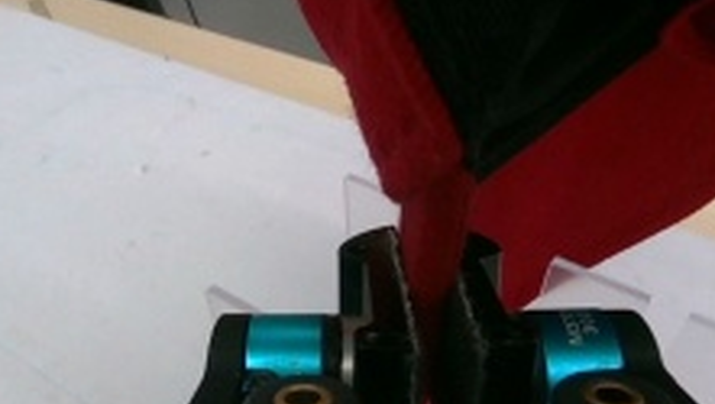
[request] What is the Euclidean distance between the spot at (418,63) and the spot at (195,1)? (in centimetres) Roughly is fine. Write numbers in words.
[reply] Two hundred twenty-seven centimetres.
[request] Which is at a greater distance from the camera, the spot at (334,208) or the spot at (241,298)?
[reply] The spot at (334,208).
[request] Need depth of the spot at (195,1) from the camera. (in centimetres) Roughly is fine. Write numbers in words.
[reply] Two hundred twenty-one centimetres.
